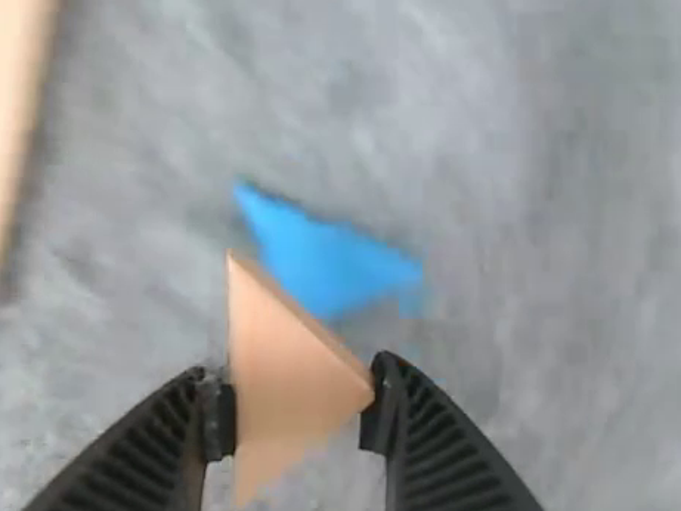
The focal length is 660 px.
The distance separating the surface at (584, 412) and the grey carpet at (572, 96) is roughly 3 inches.
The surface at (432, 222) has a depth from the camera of 6 inches.
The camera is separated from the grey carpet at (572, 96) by 7 inches.
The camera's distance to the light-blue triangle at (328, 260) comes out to 6 inches.
